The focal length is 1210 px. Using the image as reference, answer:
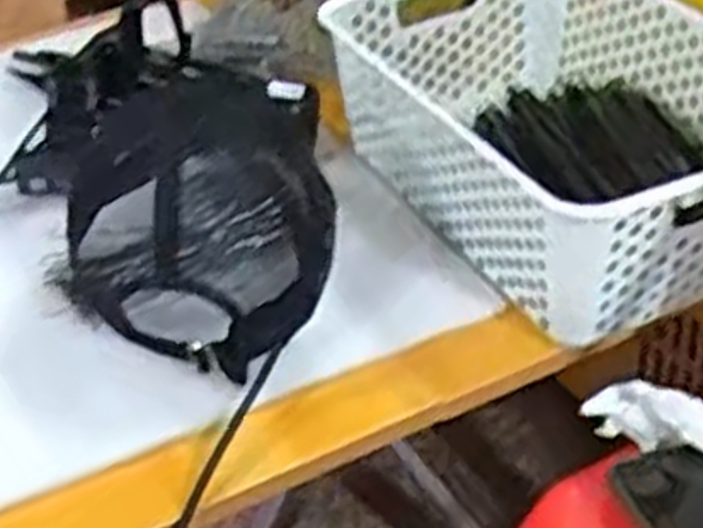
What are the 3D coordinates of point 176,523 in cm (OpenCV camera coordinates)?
(-9.2, 13.6, 63.0)

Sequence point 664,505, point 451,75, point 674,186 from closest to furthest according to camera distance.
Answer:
point 674,186, point 664,505, point 451,75

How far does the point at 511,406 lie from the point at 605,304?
1.944 feet

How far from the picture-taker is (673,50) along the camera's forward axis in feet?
2.713

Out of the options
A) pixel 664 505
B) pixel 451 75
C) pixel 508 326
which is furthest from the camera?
pixel 451 75

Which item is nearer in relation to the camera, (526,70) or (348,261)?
(348,261)

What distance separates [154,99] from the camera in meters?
0.849

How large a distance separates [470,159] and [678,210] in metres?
0.124

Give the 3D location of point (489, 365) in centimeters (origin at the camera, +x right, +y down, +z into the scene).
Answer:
(8.0, 5.9, 71.3)

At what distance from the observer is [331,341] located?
28.70 inches

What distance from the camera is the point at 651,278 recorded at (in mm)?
695

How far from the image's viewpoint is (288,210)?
0.763 m

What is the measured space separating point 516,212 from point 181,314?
21.5cm

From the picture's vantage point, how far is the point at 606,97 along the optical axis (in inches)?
33.51

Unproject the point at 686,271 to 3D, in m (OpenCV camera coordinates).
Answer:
(0.190, 0.004, 0.706)

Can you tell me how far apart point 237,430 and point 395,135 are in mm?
260

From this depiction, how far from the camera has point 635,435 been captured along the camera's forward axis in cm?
69.2

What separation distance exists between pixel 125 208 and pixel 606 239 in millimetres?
324

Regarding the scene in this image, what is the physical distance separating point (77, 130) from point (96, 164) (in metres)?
0.055

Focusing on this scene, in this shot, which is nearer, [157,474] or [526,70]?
[157,474]

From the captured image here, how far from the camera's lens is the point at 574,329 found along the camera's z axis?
2.329 ft

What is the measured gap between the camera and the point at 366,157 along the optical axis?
2.858 feet
